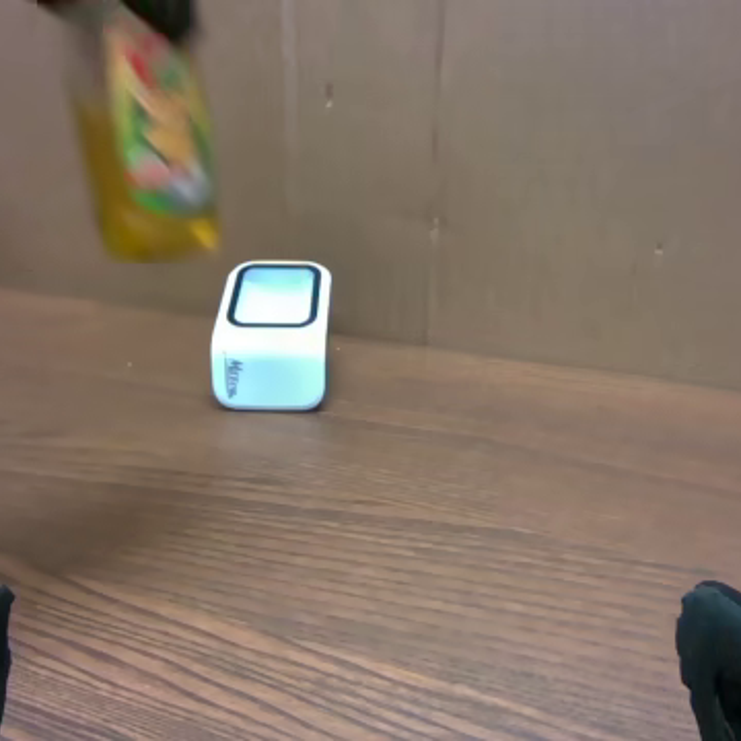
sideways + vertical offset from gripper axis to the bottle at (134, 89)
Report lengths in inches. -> left: 4.0, up: 2.4
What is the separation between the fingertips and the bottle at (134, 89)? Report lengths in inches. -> 10.7
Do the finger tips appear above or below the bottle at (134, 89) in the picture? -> below
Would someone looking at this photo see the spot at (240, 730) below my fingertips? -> yes
